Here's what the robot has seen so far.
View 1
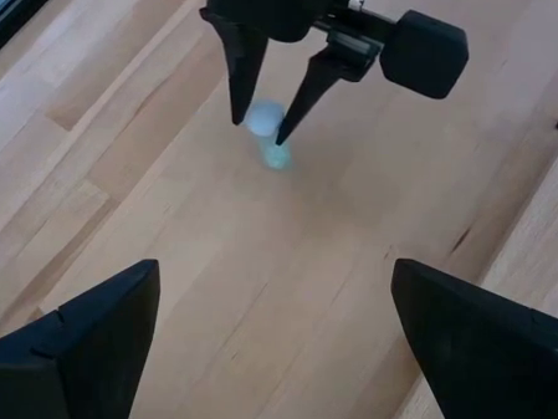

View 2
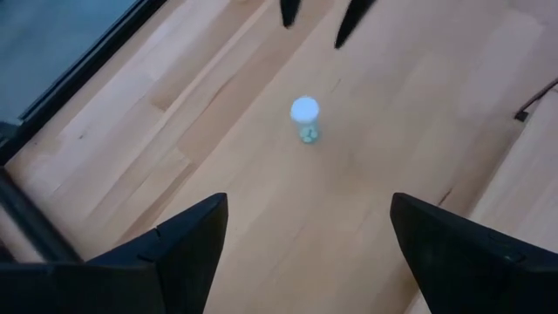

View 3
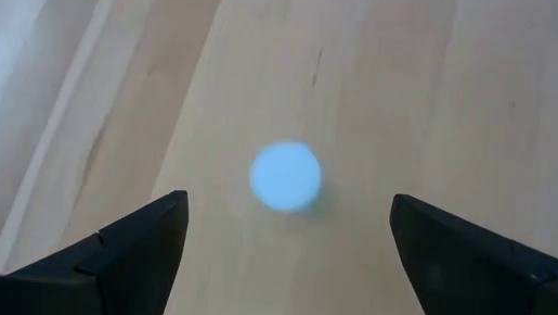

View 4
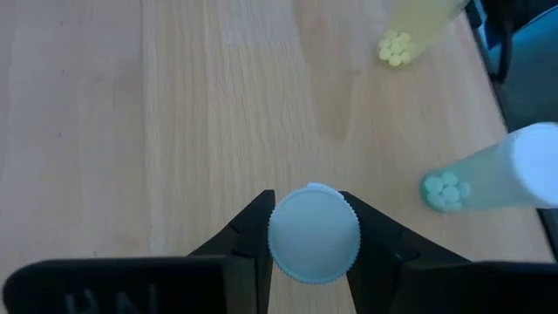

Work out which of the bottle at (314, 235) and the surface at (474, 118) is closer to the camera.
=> the bottle at (314, 235)
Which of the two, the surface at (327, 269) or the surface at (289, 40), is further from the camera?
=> the surface at (289, 40)
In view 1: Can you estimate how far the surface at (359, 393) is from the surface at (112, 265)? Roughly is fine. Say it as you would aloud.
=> twenty-one centimetres
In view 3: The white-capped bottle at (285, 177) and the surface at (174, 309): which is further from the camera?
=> the surface at (174, 309)
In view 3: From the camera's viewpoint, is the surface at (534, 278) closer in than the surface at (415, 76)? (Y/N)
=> Y
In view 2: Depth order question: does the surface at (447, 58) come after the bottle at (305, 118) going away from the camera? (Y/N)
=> Y
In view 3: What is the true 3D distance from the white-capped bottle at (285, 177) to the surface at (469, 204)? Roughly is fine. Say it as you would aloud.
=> ten centimetres
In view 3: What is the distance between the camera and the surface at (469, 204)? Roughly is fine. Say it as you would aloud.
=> eighteen centimetres
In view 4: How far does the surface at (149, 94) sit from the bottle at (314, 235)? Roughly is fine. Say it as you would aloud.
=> thirteen centimetres
